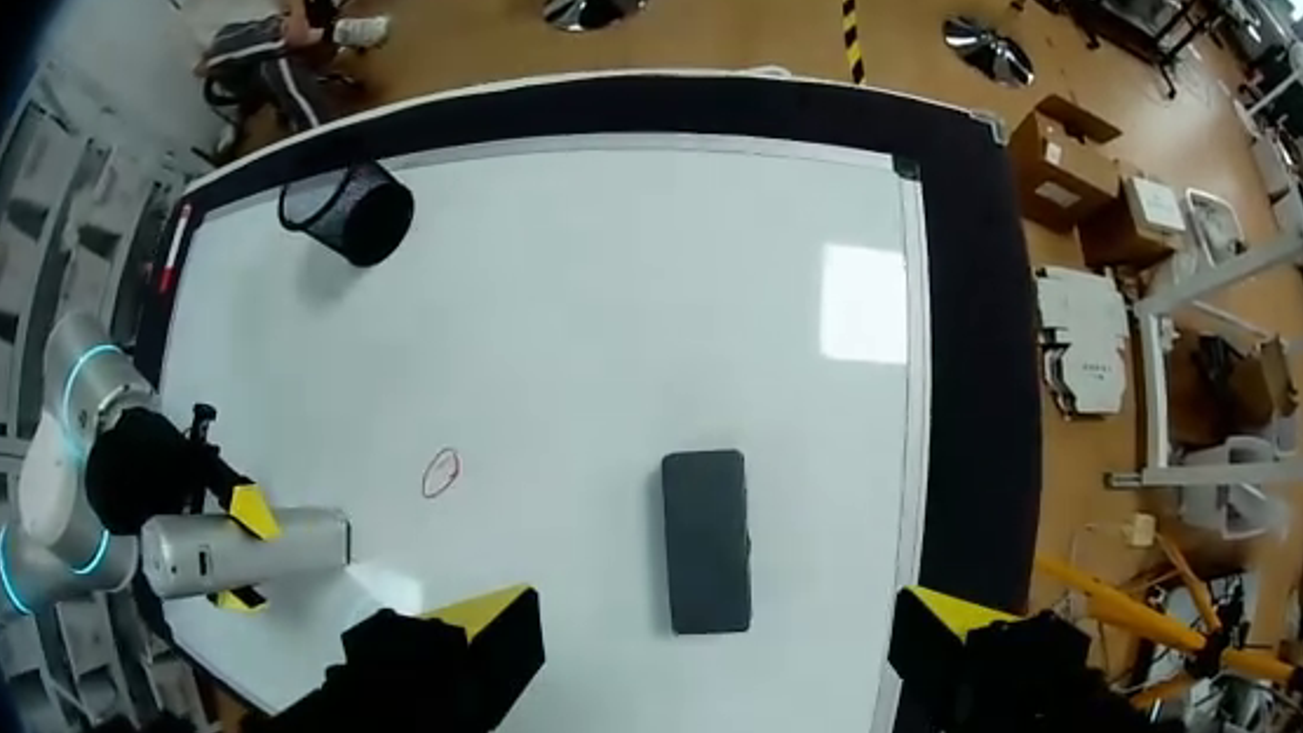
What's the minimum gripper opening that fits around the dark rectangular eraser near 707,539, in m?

The real-world width of the dark rectangular eraser near 707,539 is close to 0.047 meters.

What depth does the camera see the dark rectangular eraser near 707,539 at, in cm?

From where the picture was taken, the dark rectangular eraser near 707,539 is about 28.4 centimeters away.

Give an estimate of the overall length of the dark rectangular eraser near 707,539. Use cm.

End to end, the dark rectangular eraser near 707,539 spans about 10.9 centimeters.

